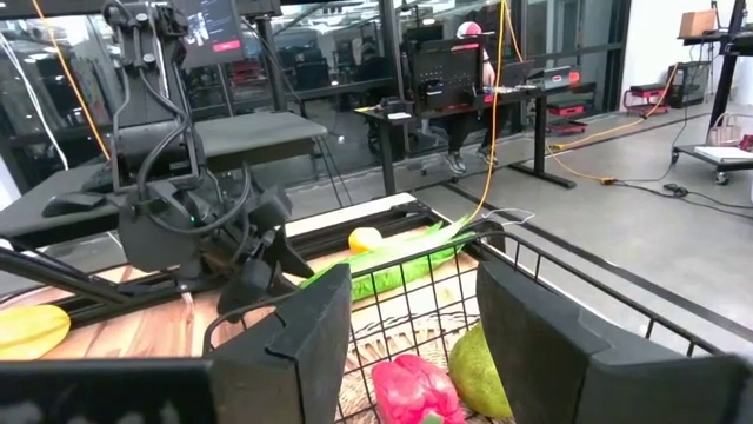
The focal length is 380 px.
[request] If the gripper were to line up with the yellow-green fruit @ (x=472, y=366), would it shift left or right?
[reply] right
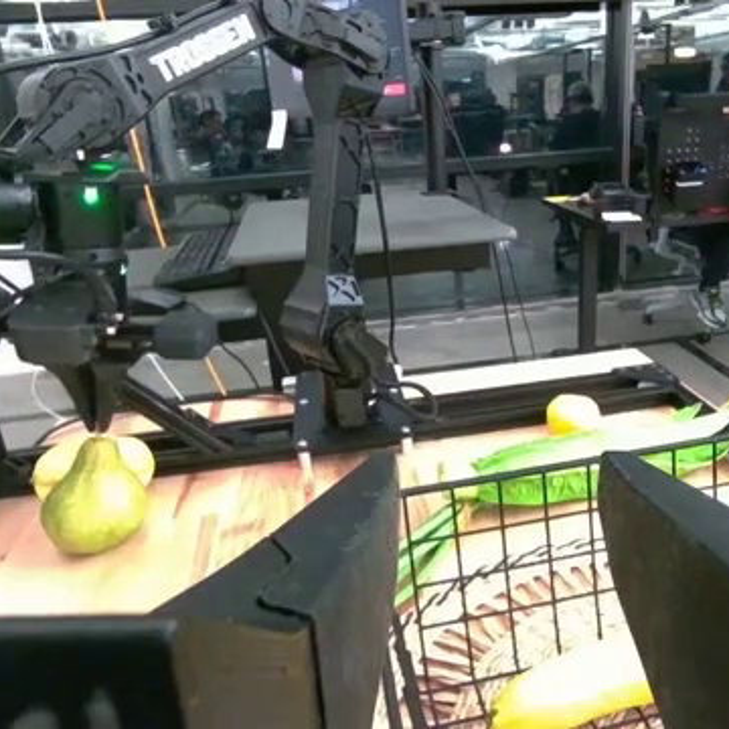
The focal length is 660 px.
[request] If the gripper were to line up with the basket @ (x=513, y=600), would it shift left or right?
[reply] right
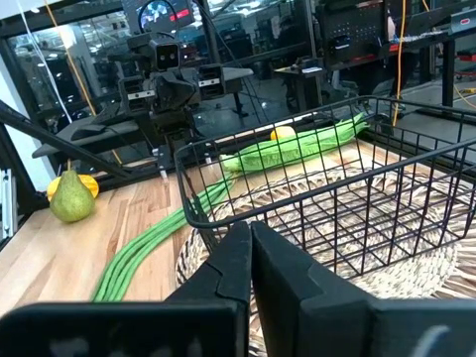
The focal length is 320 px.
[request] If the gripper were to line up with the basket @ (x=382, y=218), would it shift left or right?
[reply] right
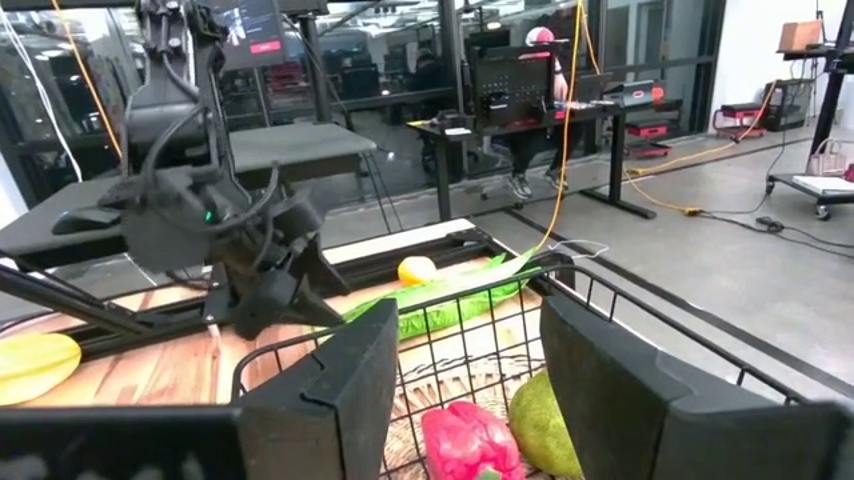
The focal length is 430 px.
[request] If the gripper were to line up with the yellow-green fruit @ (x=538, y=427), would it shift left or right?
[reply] right
